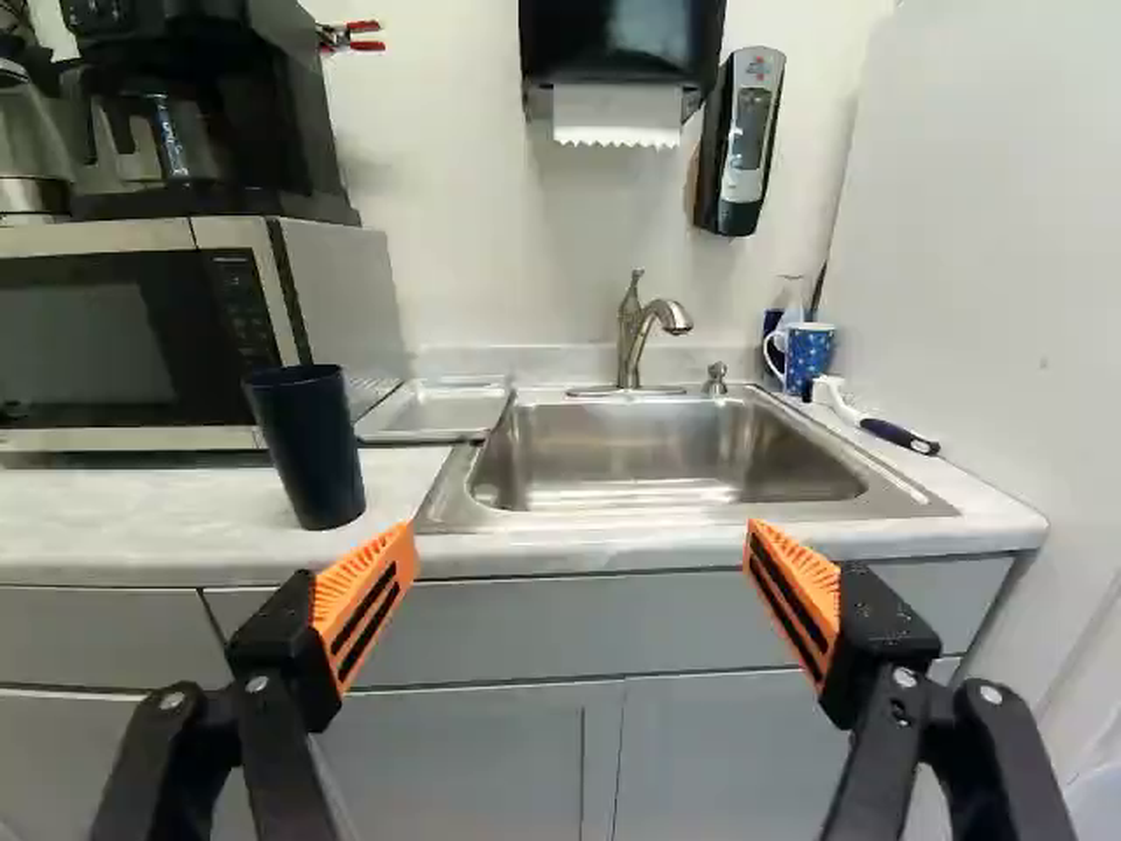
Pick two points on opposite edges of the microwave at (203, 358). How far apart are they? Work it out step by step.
True size ≈ 30.1 cm
Edge pixels: (202, 217), (204, 449)
Size in the image = √((204 − 202)² + (449 − 217)²) = 232 px
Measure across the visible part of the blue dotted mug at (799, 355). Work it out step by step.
True size ≈ 14.5 cm
Edge pixels: (799, 323), (799, 395)
Size in the image = 395 − 323 = 72 px
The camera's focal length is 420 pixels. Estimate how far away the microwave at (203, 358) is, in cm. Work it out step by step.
Depth = focal length × true size / size in the image = 420 × 30.1 / 232 = 54.5 cm
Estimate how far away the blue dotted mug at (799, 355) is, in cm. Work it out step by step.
Depth = focal length × true size / size in the image = 420 × 14.5 / 72 = 84.6 cm
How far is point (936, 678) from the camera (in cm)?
55.5
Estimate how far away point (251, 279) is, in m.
0.495
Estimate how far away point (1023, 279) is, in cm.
48.7
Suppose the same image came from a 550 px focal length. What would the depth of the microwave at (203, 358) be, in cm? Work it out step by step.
Depth = focal length × true size / size in the image = 550 × 30.1 / 232 = 71.4 cm
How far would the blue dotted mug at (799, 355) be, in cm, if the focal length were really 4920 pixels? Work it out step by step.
Depth = focal length × true size / size in the image = 4920 × 14.5 / 72 = 990.8 cm
